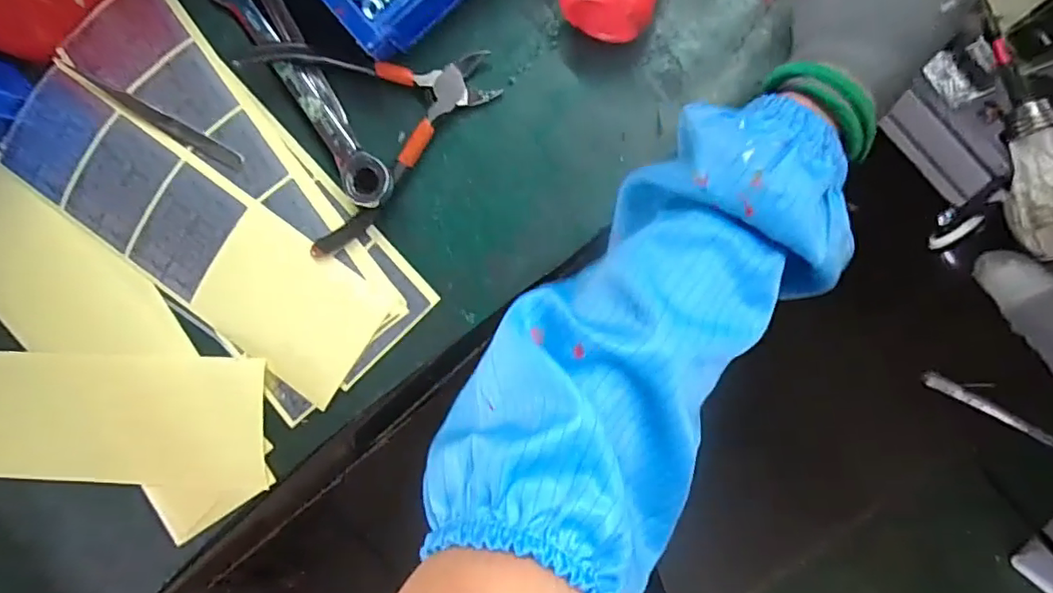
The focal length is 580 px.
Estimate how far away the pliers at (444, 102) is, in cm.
34.4
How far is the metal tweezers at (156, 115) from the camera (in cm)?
36.4
